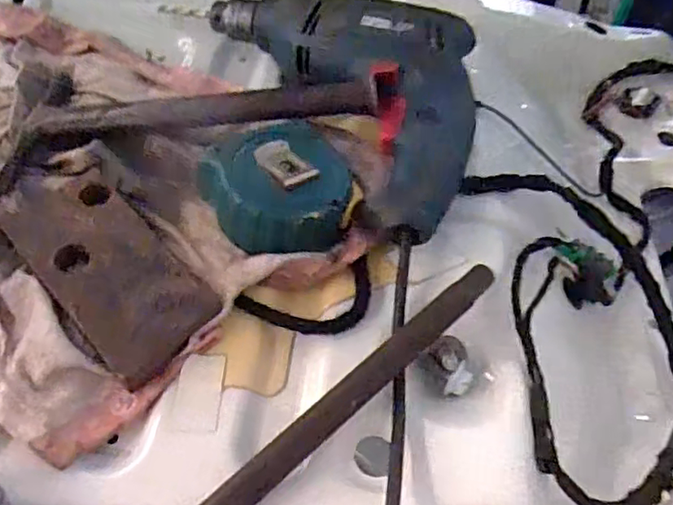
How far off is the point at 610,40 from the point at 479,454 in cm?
46.2

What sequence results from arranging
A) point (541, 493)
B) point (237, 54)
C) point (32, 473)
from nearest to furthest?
point (32, 473) → point (541, 493) → point (237, 54)

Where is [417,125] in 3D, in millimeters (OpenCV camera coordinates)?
(48, -76, 360)

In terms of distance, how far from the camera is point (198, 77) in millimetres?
444

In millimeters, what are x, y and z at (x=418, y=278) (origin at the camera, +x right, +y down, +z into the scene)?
(47, 15, 343)

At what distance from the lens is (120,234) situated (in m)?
0.319

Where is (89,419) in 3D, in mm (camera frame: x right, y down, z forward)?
(-113, 77, 269)

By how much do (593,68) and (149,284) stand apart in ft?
1.525

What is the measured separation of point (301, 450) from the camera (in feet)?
0.853

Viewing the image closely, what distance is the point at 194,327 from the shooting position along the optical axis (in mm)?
295

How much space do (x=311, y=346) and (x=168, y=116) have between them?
0.600 ft

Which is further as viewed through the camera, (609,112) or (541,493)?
(609,112)

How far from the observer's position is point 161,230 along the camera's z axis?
1.077 ft

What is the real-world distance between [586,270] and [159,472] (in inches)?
11.03

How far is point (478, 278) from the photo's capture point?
0.317 m

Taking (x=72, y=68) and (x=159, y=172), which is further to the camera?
(x=72, y=68)

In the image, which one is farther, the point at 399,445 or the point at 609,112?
the point at 609,112

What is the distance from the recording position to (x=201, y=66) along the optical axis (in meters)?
0.463

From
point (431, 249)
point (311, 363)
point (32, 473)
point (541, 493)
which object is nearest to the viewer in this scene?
point (32, 473)

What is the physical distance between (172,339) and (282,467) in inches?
3.29

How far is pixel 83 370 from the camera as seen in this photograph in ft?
0.916

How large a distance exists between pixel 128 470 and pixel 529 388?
0.644ft

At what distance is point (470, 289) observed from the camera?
314 mm
